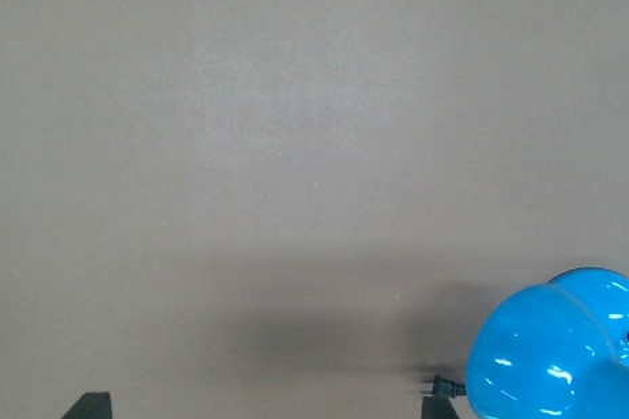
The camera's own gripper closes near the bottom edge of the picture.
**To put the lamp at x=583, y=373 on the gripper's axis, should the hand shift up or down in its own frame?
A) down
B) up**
A

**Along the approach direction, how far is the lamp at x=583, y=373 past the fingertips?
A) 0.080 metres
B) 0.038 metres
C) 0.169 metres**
C

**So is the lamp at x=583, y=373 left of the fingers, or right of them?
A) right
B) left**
A

